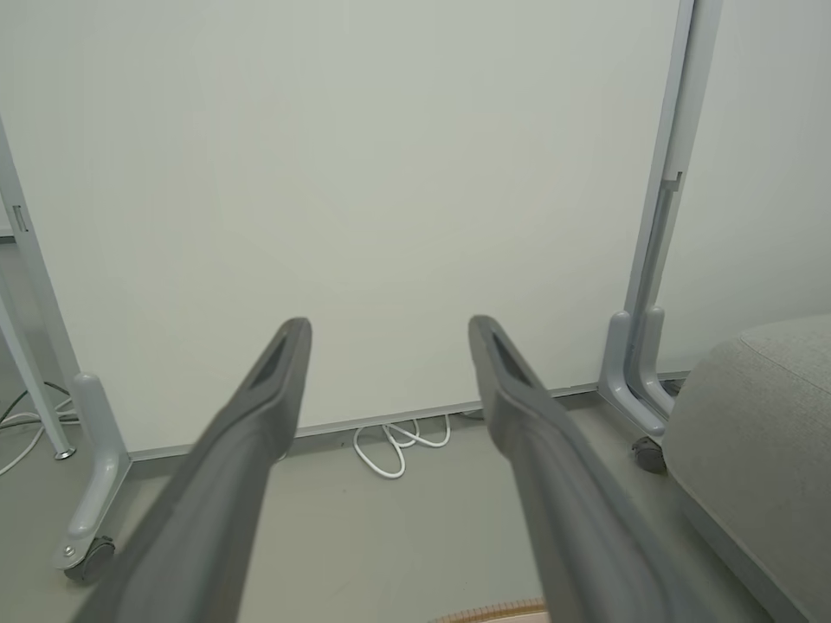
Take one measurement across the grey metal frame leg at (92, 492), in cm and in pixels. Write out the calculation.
Actual size: about 24.3 cm
Endpoints: (86, 553), (104, 390)
Size in the image = sqrt((104 - 86)^2 + (553 - 390)^2) = 164 px
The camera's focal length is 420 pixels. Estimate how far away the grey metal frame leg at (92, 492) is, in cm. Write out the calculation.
Distance = focal length * actual size / size in the image = 420 * 24.3 / 164 = 62.2 cm
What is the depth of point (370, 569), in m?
0.617
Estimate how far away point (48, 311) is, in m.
0.623
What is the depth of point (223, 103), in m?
0.568
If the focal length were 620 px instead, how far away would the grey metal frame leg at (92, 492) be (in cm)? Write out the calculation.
Distance = focal length * actual size / size in the image = 620 * 24.3 / 164 = 91.9 cm
